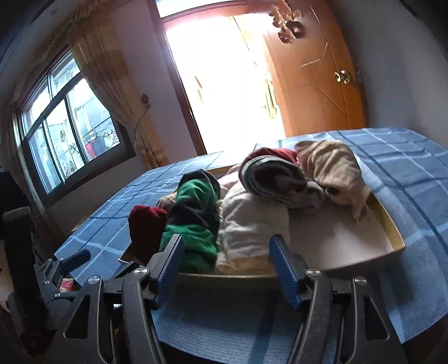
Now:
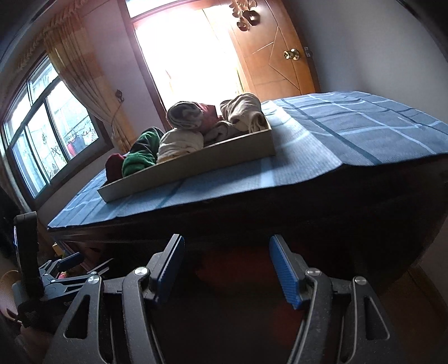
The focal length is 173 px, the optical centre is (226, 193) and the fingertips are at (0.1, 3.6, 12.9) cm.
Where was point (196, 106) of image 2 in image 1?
[300, 174]
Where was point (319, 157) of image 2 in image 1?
[435, 289]
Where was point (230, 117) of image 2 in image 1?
[322, 180]
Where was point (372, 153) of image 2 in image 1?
out of view
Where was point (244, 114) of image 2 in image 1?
[353, 188]
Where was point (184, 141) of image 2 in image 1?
[270, 226]
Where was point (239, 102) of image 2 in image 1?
[338, 160]
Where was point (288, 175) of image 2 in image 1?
[415, 322]
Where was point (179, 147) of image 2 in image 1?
[264, 237]
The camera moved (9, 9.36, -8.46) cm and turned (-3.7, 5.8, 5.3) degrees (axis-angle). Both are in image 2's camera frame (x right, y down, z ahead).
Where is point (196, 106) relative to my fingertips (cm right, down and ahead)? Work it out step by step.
In image 1: (300, 174)
Lens distortion: too large to triangulate
Depth by eye ≈ 22.2 cm
Right of the camera ≈ -4.3 cm
Down from the camera ≈ -12.3 cm
From the fingertips = (right, down, depth) − fingertips = (-4.3, -12.3, 22.2) − (0.1, 3.6, 12.9) = (-4.4, -15.9, 9.3) cm
If I closed now, would that point be between the fingertips? no
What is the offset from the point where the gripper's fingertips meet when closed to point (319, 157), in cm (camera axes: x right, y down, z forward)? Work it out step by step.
In image 1: (435, 289)
Lens distortion: too large to triangulate
Depth by eye ≈ 14.0 cm
Right of the camera ≈ 8.5 cm
Down from the camera ≈ -3.2 cm
From the fingertips = (right, down, depth) − fingertips = (8.5, -3.2, 14.0) − (0.1, 3.6, 12.9) = (8.4, -6.8, 1.1) cm
If I closed now, would that point be between the fingertips? no
